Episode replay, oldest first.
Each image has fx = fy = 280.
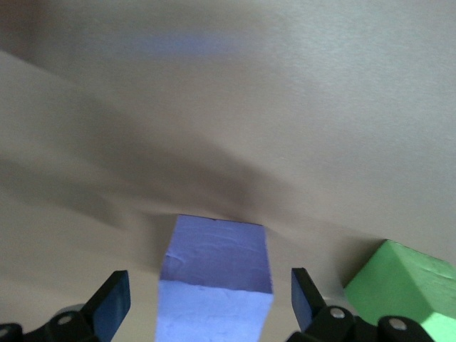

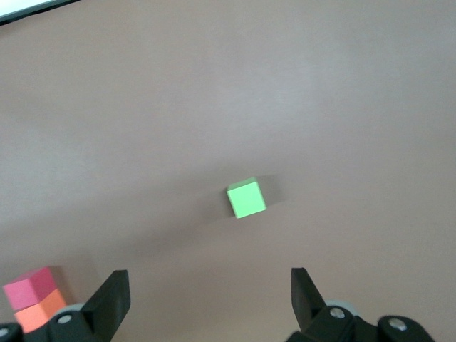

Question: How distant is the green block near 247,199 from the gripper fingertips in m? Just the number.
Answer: 0.385

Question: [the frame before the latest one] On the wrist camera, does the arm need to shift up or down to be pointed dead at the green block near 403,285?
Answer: down

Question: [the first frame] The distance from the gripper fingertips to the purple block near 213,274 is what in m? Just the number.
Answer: 0.019

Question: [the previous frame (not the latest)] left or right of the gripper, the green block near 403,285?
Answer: right

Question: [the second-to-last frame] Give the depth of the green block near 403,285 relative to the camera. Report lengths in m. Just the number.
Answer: 0.167

